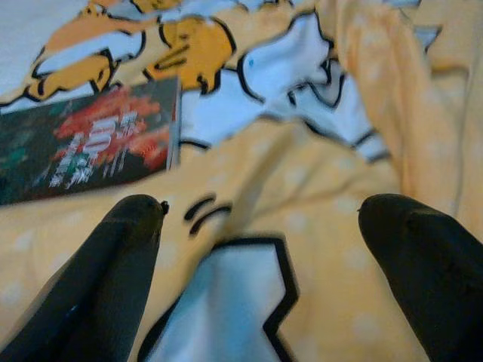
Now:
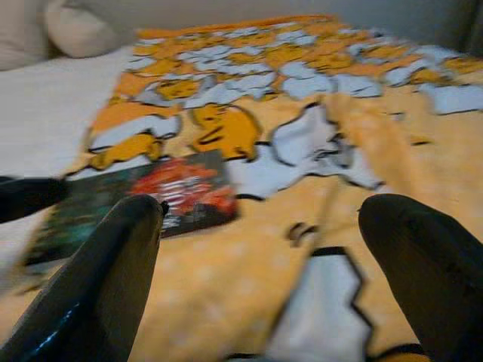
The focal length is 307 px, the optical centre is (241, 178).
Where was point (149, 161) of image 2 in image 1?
[93, 91]
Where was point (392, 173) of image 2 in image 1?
[389, 121]
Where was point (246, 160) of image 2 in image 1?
[202, 92]
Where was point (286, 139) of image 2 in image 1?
[263, 63]
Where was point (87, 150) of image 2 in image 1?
[31, 75]
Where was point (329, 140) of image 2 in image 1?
[319, 66]
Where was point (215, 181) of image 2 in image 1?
[154, 120]
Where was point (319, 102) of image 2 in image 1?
[315, 10]
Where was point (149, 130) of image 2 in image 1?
[105, 51]
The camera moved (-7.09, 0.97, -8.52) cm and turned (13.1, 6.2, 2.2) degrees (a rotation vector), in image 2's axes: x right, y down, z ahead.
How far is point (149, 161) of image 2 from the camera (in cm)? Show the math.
In image 1: (93, 91)
Lens distortion: small
Corrected for the turn = (93, 91) rotated by (-13.1, -6.2, -2.2) degrees = (54, 167)
Parallax in x = 54 - 149 = -95 px
Pixels from centre = 54 - 241 = -187 px
Depth = (focal length × move right - pixels from centre × move ahead) / parallax = (307 × (-7.09) - (-187) × (-8.52)) / (-95) = (-2176.63 - 1593.24) / (-95) = -3769.87 / (-95) = 39.7 cm
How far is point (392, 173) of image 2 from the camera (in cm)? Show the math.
In image 1: (389, 121)
Lens distortion: small
Corrected for the turn = (389, 121) rotated by (-13.1, -6.2, -2.2) degrees = (347, 188)
Parallax in x = 347 - 392 = -45 px
Pixels from centre = 347 - 241 = 106 px
Depth = (focal length × move right - pixels from centre × move ahead) / parallax = (307 × (-7.09) - 106 × (-8.52)) / (-45) = (-2176.63 - (-903.12)) / (-45) = -1273.51 / (-45) = 28.3 cm
